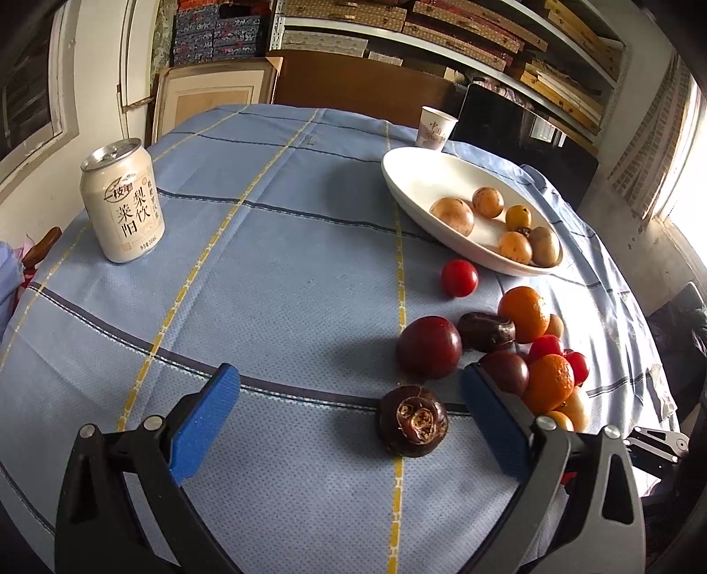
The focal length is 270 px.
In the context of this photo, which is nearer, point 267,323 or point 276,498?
point 276,498

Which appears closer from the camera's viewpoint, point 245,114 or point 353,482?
point 353,482

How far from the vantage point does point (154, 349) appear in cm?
13.7

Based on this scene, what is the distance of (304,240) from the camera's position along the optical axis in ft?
0.743

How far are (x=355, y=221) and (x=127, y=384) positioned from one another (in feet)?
0.769

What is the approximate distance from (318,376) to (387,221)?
176 millimetres

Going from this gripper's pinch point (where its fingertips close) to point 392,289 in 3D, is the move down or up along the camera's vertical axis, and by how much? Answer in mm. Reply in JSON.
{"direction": "up", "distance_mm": 36}

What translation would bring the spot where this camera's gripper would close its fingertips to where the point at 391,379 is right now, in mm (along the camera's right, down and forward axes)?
(26, 20, 31)

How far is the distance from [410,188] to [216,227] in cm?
23.1

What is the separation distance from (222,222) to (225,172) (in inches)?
3.97

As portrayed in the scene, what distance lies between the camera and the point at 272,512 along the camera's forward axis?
3.79 inches

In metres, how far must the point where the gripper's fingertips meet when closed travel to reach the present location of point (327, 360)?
0.035

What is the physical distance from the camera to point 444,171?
36.9 centimetres

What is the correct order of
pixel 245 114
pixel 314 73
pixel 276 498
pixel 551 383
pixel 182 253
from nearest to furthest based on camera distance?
pixel 276 498 < pixel 551 383 < pixel 182 253 < pixel 245 114 < pixel 314 73

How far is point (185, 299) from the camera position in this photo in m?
0.166

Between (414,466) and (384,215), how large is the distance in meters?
0.231

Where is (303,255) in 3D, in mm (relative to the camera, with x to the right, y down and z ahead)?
(-37, -29, 215)

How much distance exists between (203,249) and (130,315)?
0.082m

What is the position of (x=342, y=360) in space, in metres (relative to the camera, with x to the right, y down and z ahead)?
(-0.005, 0.043, 0.165)

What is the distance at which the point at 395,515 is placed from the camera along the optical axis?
0.343 feet

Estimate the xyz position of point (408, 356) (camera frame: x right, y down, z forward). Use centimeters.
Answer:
(3.4, 3.8, 15.2)

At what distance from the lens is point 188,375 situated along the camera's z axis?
13.4cm

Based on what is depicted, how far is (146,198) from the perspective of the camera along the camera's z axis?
155 mm

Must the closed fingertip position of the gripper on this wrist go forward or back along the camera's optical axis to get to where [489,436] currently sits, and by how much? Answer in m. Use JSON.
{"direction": "back", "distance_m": 0.052}

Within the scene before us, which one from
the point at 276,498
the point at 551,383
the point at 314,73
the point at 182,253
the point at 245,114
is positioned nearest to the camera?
the point at 276,498

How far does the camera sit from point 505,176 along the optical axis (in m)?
0.516

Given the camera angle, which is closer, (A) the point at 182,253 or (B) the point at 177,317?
(B) the point at 177,317
